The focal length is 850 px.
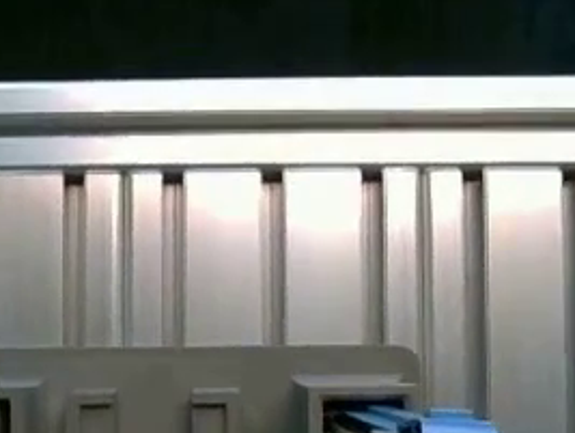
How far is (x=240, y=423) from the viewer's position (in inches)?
12.42

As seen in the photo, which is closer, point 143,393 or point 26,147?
point 143,393

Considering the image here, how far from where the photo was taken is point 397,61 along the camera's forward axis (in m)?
1.217

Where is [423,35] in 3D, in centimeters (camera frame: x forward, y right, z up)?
(122.6, 18.2, 24.3)

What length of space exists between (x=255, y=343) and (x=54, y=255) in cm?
8.7

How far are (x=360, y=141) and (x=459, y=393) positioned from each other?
0.352 feet

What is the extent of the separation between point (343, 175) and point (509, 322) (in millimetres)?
87

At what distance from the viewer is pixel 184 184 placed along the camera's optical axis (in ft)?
1.130

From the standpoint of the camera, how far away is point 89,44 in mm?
1197

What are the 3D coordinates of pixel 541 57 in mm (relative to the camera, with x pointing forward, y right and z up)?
(1231, 343, 213)

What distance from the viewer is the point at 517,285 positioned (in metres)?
0.346

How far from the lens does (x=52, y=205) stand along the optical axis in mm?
339

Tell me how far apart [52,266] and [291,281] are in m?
0.096

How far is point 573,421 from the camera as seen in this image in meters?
0.341

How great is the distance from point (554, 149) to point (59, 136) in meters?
0.198

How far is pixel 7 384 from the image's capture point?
301 mm

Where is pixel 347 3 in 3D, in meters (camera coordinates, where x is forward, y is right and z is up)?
(1.227, 0.079, 0.288)

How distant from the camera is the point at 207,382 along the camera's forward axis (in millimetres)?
323

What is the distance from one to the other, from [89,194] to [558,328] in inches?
7.63

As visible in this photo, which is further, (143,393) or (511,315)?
(511,315)

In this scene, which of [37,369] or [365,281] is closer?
[37,369]
